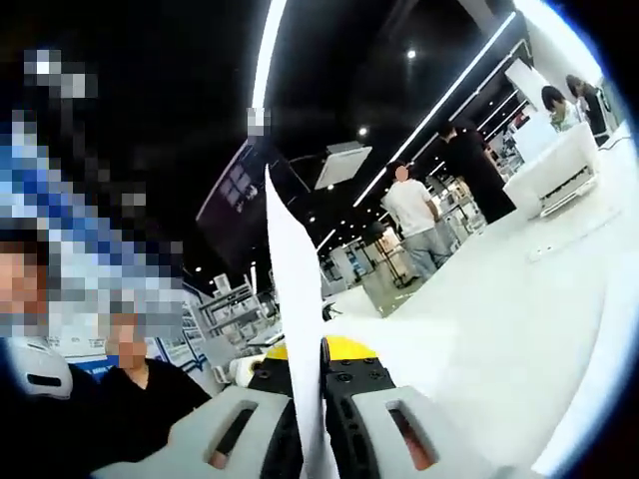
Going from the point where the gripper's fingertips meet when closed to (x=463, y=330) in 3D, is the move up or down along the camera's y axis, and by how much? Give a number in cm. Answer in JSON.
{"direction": "down", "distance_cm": 9.6}

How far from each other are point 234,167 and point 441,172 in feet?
20.654

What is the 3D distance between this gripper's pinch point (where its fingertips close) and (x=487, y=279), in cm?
45.6

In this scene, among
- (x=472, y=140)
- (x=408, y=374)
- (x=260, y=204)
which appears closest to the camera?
(x=408, y=374)

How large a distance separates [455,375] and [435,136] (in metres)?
5.720

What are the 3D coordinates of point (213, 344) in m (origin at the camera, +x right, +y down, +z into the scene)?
(-1.482, 1.416, 2.402)

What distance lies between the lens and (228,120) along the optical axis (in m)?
1.972

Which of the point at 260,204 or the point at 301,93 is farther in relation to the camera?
the point at 301,93

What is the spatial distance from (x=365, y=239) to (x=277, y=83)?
3.881 meters

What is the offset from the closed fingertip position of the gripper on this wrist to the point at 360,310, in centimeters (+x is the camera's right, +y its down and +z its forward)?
(38.6, 60.6, 181.9)

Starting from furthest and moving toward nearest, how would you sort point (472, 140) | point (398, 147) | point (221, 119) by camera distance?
point (398, 147) > point (221, 119) > point (472, 140)

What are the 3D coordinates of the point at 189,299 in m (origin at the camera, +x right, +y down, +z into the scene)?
(-2.882, 1.258, 3.875)

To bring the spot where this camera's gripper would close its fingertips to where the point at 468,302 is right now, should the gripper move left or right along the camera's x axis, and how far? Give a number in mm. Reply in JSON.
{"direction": "right", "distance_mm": 304}

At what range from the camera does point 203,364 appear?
2.634 metres

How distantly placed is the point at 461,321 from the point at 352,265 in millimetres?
4678

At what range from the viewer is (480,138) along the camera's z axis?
1.392 m

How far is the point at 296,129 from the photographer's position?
2.619 metres

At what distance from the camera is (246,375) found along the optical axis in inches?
9.07

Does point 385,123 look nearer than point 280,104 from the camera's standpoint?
No

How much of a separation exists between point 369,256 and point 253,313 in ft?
10.046

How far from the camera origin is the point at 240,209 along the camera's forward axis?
2.788ft

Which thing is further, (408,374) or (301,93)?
(301,93)

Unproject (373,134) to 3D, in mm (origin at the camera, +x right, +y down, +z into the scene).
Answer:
(1001, -2023, 3456)

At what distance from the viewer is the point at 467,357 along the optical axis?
20.7 cm

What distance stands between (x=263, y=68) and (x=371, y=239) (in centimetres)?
428.4

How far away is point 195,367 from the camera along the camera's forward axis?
90.77 inches

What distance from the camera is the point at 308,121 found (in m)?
2.576
